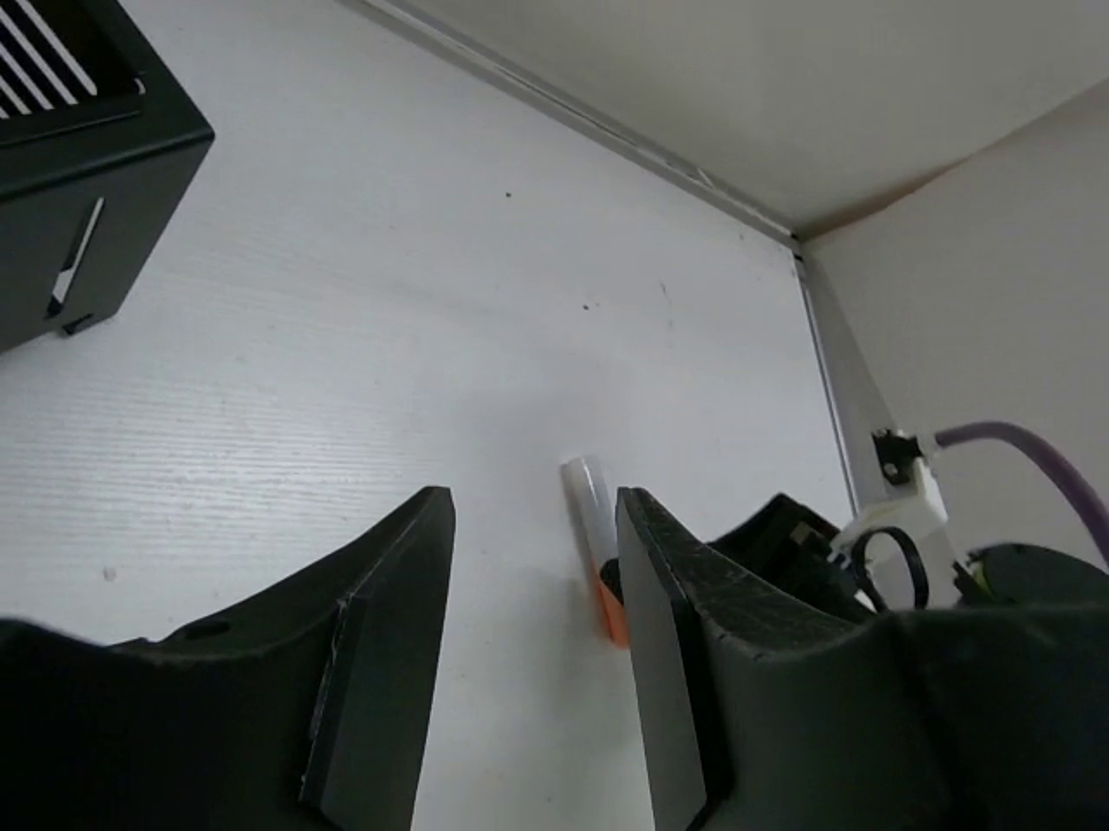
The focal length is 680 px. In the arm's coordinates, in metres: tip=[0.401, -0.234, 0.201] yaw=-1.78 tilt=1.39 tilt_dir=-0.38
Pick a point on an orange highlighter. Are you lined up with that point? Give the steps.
Orange highlighter: pixel (583, 476)
Going straight down, the gripper lands at: (236, 609)
Offset right in the picture ≈ 0.193 m
Offset up in the picture ≈ 0.103 m
Picture right, in the arm's axes = (cos(yaw), sin(yaw)) = (cos(-1.78), sin(-1.78)) = (-0.208, -0.978)
Picture up, in the arm's axes = (-sin(yaw), cos(yaw)) = (0.978, -0.208)
Move = offset right * picture right + offset up * picture up = 0.193 * (-0.208, -0.978) + 0.103 * (0.978, -0.208) = (0.061, -0.210) m
New position = tip + move = (0.401, -0.234) + (0.061, -0.210) = (0.462, -0.444) m
Distance to move = sqrt(0.061^2 + (-0.210)^2) = 0.219 m
Lined up (within 0.02 m)? 0.219 >= 0.02, so no
